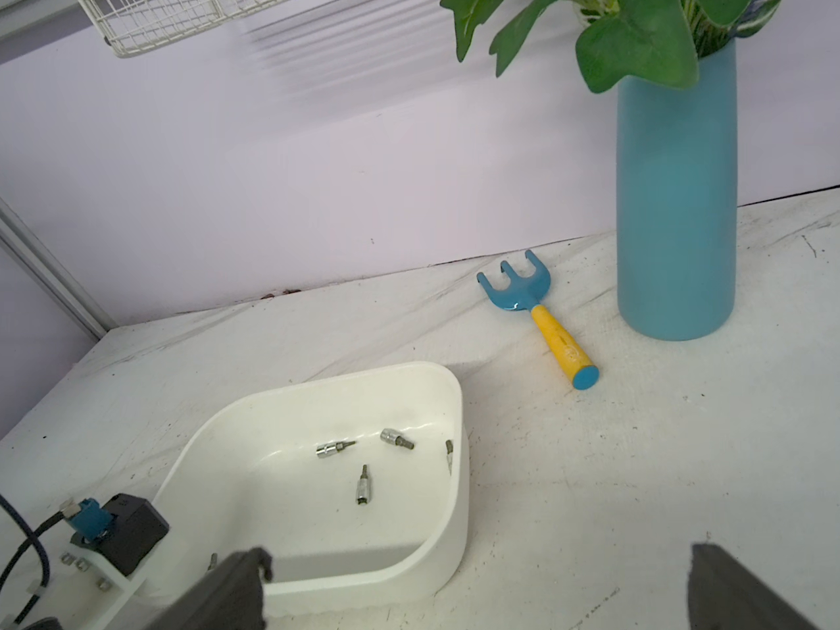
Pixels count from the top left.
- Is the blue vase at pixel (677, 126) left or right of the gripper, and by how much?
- right 13.4 centimetres
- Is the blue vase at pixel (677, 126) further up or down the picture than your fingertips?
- up
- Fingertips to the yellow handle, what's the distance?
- approximately 29.3 centimetres
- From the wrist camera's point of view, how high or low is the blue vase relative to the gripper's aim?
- up 6.4 centimetres
